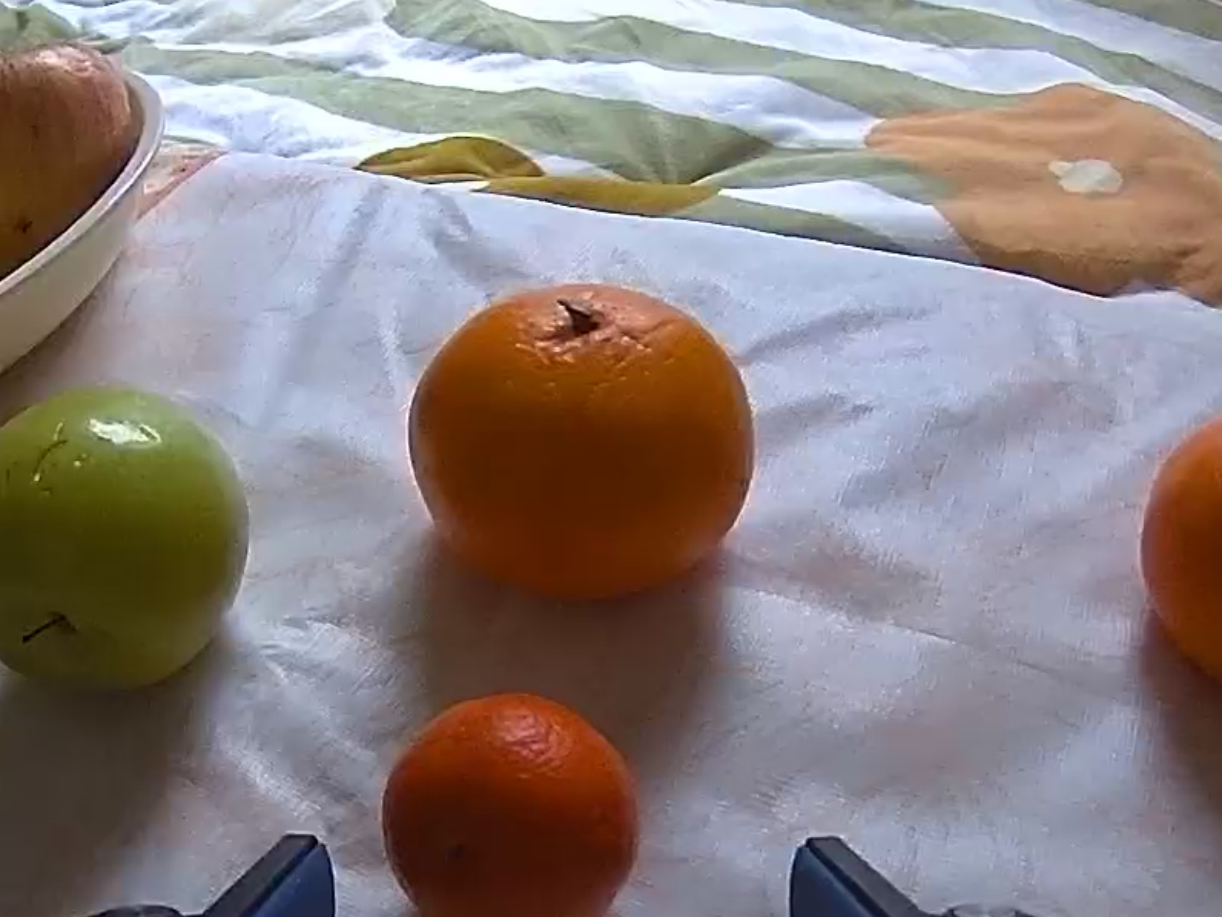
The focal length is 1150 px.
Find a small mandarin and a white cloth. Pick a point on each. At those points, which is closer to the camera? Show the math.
Small mandarin: at (510, 819), depth ≈ 14.8 cm
White cloth: at (924, 719), depth ≈ 18.6 cm
Compare the depths: 14.8 < 18.6
Closer to the camera: small mandarin
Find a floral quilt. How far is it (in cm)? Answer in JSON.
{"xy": [693, 28], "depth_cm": 80.5}
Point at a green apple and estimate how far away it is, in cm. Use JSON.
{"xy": [94, 535], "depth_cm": 17.2}
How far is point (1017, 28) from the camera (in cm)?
79.2
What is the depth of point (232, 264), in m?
0.29
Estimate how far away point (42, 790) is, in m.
0.18
